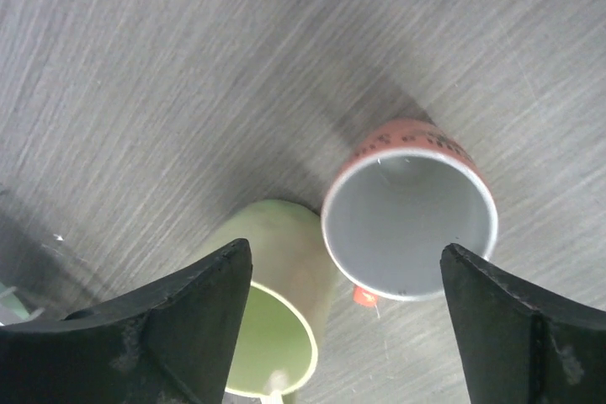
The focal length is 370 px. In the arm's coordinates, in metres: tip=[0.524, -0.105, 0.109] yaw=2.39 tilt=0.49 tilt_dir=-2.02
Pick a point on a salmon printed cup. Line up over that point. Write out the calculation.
Salmon printed cup: pixel (410, 204)
Going straight down, the gripper lands at: (347, 242)
Error right in the picture ≈ 0.027 m
Error up in the picture ≈ -0.009 m, ignoring height (the point only appears above the landing spot because of the viewpoint)
Picture right, in the arm's axes = (cos(yaw), sin(yaw)) = (cos(2.39), sin(2.39)) = (-0.731, 0.683)
Picture up, in the arm's axes = (-sin(yaw), cos(yaw)) = (-0.683, -0.731)
Move = error right * picture right + error up * picture up = 0.027 * (-0.731, 0.683) + (-0.009) * (-0.683, -0.731) = (-0.014, 0.025) m
Target = tip + move = (0.524, -0.105) + (-0.014, 0.025) = (0.510, -0.080) m
Distance to move = sqrt((-0.014)^2 + 0.025^2) = 0.029 m
Lined up already (within 0.02 m)? 0.029 >= 0.02, so no
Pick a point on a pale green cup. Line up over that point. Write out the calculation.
Pale green cup: pixel (293, 281)
Going straight down, the gripper lands at: (347, 242)
Error right in the picture ≈ -0.028 m
Error up in the picture ≈ -0.029 m
Picture right, in the arm's axes = (cos(yaw), sin(yaw)) = (cos(2.39), sin(2.39)) = (-0.731, 0.683)
Picture up, in the arm's axes = (-sin(yaw), cos(yaw)) = (-0.683, -0.731)
Move = error right * picture right + error up * picture up = -0.028 * (-0.731, 0.683) + (-0.029) * (-0.683, -0.731) = (0.040, 0.002) m
Target = tip + move = (0.524, -0.105) + (0.040, 0.002) = (0.564, -0.103) m
Distance to move = sqrt(0.040^2 + 0.002^2) = 0.040 m
Lined up already (within 0.02 m)? 0.040 >= 0.02, so no
